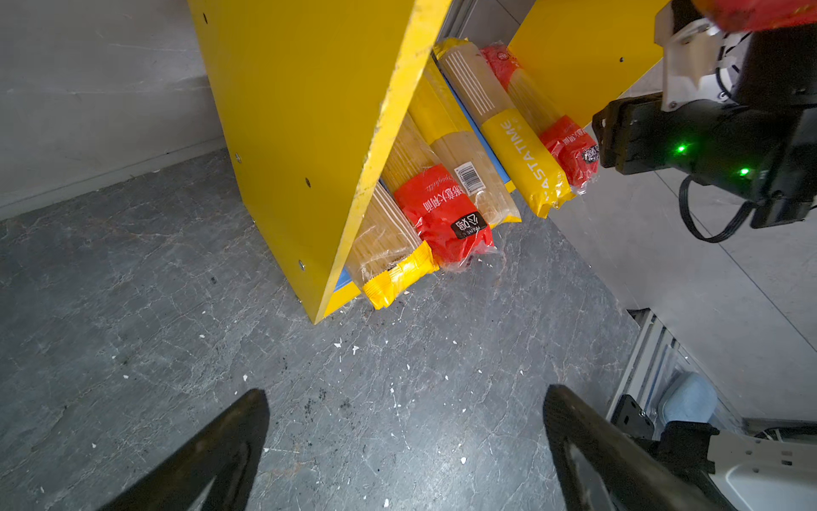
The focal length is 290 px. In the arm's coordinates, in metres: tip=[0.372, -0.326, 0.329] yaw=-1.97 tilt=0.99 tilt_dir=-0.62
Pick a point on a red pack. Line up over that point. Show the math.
Red pack: at (435, 205)
Where the gripper would land: (326, 407)
Error right in the image ≈ 0.077 m
Error up in the image ≈ 0.176 m
Image right, in the arm's axes = (cos(yaw), sin(yaw)) = (cos(-1.97), sin(-1.97)) = (-0.389, -0.921)
Image up, in the arm's axes = (-sin(yaw), cos(yaw)) = (0.921, -0.389)
Move = error right * image right + error up * image up = 0.077 * (-0.389, -0.921) + 0.176 * (0.921, -0.389) = (0.132, -0.139) m
Goal = tip + move = (0.372, -0.326) + (0.132, -0.139) = (0.504, -0.465) m
Length of the move = sqrt(0.132^2 + (-0.139)^2) = 0.192 m
Lined up before moving (within 0.02 m)? 0.192 >= 0.02, so no
